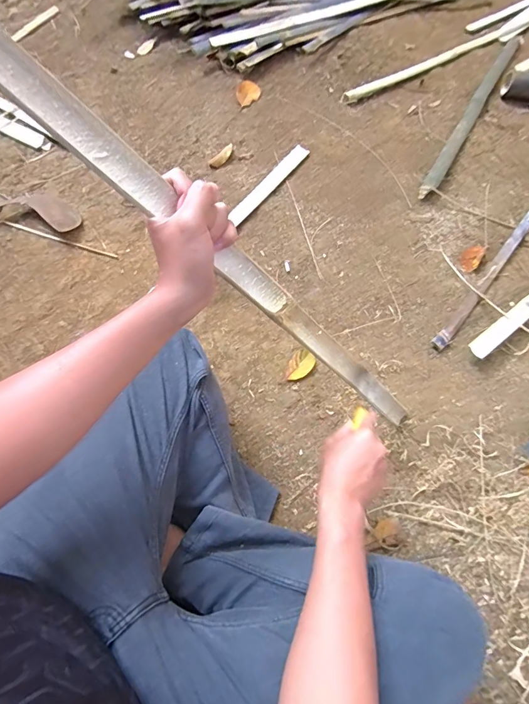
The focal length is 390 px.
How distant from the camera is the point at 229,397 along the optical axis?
2.542ft

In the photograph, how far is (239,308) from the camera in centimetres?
86.9

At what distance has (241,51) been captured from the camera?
1214 mm

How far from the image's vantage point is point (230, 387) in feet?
2.56

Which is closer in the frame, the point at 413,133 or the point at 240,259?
the point at 240,259

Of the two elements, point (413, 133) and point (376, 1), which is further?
point (376, 1)

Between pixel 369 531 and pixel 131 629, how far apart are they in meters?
0.41

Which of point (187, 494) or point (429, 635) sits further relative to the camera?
point (187, 494)

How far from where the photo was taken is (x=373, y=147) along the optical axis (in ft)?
3.60

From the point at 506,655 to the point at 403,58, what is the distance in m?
1.60

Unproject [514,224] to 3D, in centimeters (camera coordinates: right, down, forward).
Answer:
(62.7, -32.1, 99.0)

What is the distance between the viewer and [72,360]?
34.0 centimetres

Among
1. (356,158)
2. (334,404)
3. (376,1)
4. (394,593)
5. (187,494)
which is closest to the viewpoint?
(394,593)

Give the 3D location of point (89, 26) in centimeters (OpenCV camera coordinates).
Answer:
(-60.2, -111.9, 134.3)

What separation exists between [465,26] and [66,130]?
1.76 meters

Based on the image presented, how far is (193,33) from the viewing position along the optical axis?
4.161ft

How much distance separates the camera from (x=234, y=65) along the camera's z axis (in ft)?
3.97

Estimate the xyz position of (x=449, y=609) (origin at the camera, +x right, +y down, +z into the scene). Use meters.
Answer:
(0.196, 0.273, 0.411)

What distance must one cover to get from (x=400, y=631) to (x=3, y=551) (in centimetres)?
44.1

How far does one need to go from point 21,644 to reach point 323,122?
50.92 inches

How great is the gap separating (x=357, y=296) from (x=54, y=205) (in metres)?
0.79

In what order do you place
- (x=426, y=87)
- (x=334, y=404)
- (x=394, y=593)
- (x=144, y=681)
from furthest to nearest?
1. (x=426, y=87)
2. (x=334, y=404)
3. (x=394, y=593)
4. (x=144, y=681)

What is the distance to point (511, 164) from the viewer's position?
1.08 meters
